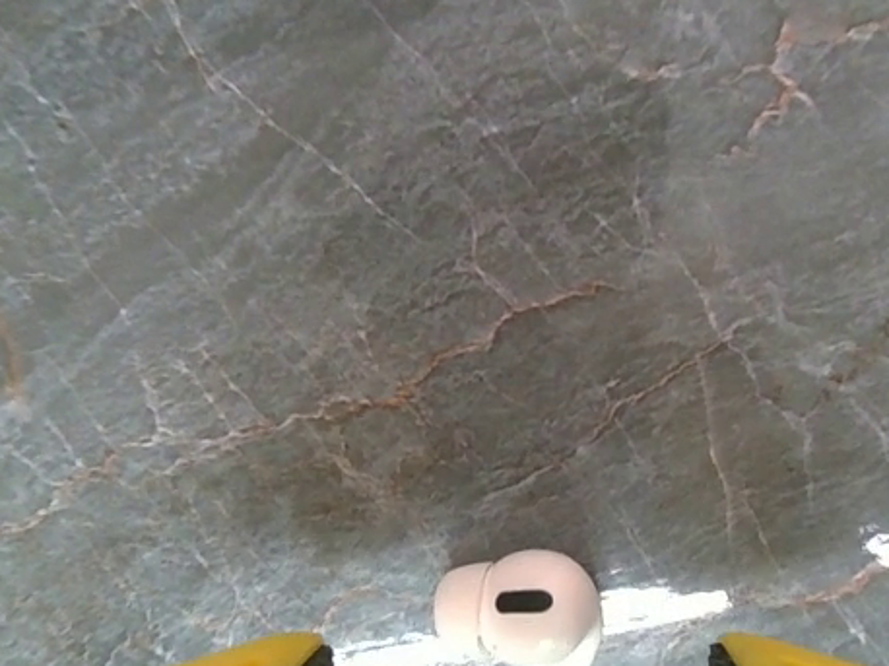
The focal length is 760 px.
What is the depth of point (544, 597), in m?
0.096
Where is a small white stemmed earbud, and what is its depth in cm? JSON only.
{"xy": [523, 610], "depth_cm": 9.7}
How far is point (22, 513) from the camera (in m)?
0.110
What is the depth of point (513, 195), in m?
0.095
